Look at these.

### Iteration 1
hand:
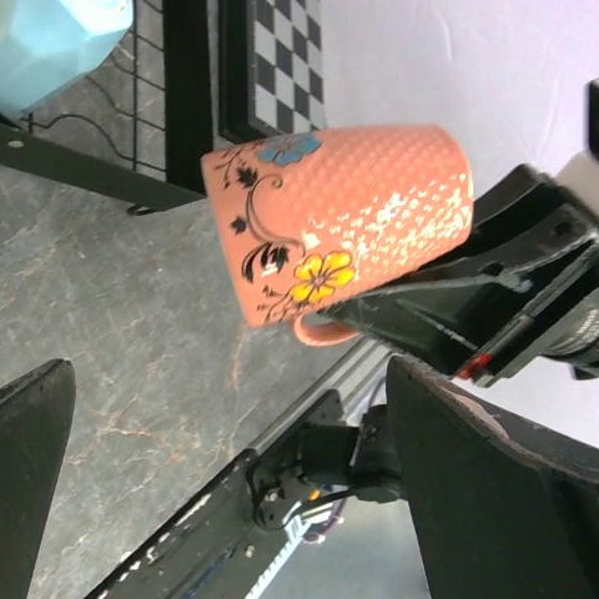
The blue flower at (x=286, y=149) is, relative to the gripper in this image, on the right.
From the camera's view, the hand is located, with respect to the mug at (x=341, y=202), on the left.

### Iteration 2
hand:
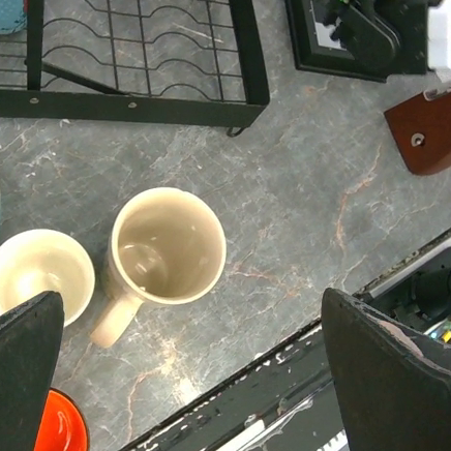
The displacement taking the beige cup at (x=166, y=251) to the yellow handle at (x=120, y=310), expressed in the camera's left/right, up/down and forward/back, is 2.6 cm to the left, 4.2 cm down and 12.5 cm back.
